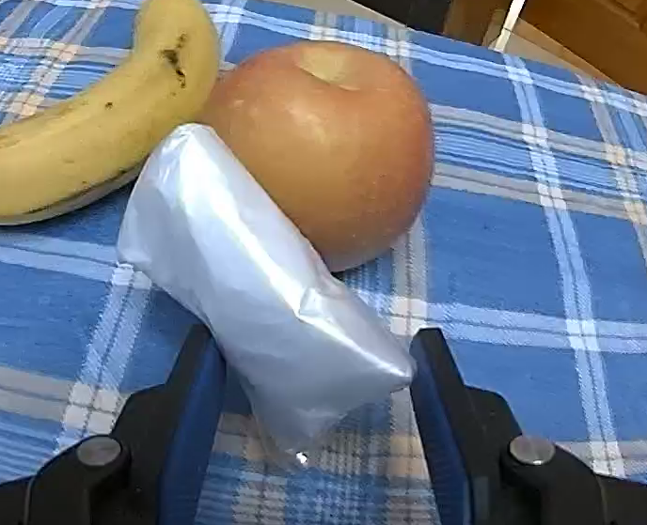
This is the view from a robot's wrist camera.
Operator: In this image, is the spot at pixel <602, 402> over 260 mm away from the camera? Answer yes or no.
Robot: No
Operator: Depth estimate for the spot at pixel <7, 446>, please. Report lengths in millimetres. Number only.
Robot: 128
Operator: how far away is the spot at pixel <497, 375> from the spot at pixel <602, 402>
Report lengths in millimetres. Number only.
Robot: 40
